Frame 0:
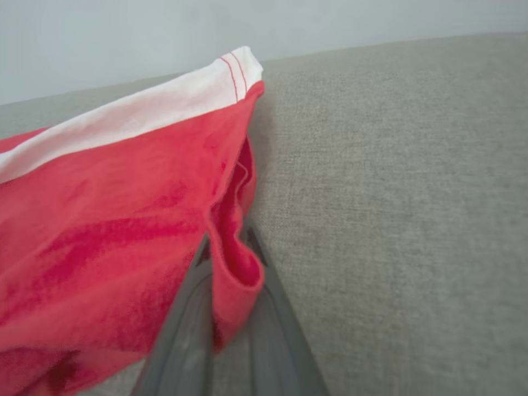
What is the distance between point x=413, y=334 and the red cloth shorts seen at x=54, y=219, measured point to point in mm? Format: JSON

{"estimate_mm": 154}

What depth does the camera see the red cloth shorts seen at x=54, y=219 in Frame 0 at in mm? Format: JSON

{"estimate_mm": 122}

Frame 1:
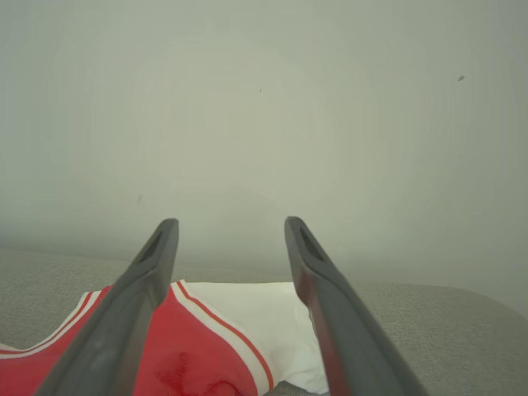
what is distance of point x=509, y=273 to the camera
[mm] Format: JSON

{"estimate_mm": 456}

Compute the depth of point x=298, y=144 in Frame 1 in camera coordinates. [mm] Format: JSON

{"estimate_mm": 365}

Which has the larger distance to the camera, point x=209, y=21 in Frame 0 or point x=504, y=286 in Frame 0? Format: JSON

{"estimate": "point x=209, y=21 in Frame 0"}

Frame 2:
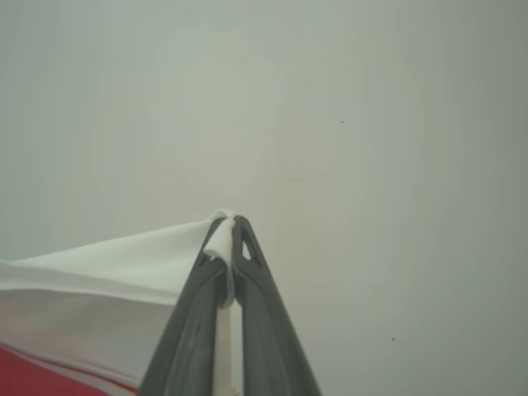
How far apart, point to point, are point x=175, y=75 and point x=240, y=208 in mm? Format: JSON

{"estimate_mm": 290}

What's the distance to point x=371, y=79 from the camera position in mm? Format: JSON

{"estimate_mm": 520}

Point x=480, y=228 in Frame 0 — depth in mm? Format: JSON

{"estimate_mm": 90}

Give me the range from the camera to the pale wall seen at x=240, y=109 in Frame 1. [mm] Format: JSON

{"estimate_mm": 346}

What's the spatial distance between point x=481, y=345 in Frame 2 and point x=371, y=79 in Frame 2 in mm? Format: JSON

{"estimate_mm": 525}

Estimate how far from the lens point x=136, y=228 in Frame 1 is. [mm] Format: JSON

{"estimate_mm": 413}

